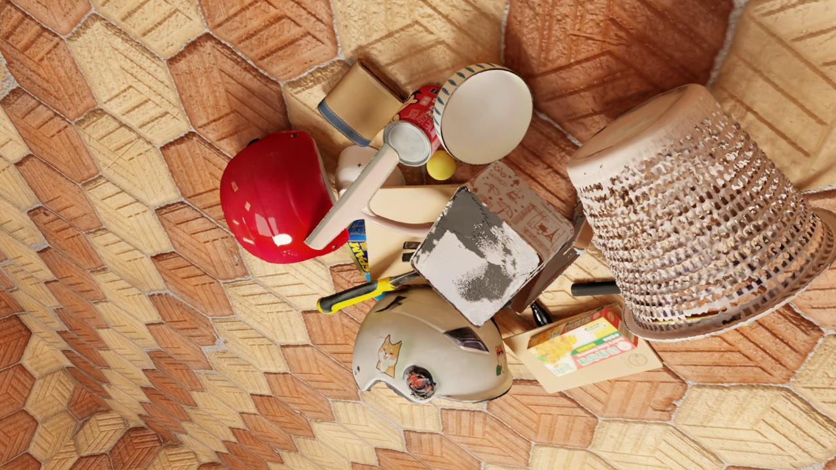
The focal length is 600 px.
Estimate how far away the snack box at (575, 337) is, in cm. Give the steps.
Edges: (535, 357), (623, 324)
Real span ≈ 14.6 cm
Apparent span = √((623 - 535)² + (357 - 324)²) = 94 px
Depth = focal length × real span / apparent span = 600 × 14.6 / 94 = 93.2 cm
